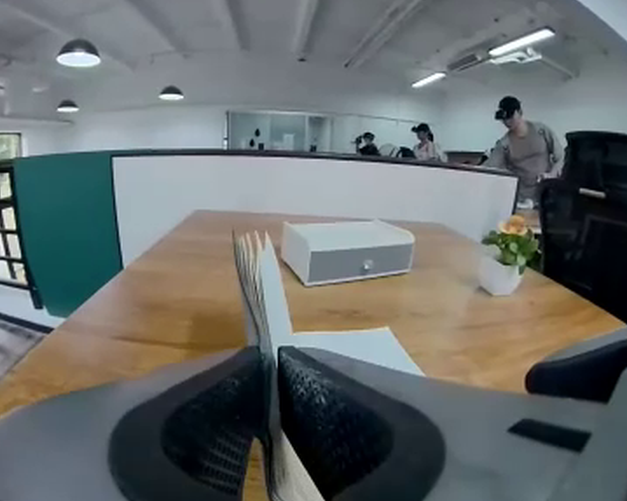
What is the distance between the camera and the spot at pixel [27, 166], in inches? 29.7in
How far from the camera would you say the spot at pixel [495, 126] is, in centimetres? 426.0cm
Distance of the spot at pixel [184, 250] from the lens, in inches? 22.3in
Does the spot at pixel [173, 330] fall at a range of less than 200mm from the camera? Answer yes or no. No
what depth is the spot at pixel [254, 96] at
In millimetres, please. 4818mm
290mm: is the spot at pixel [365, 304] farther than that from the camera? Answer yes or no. Yes
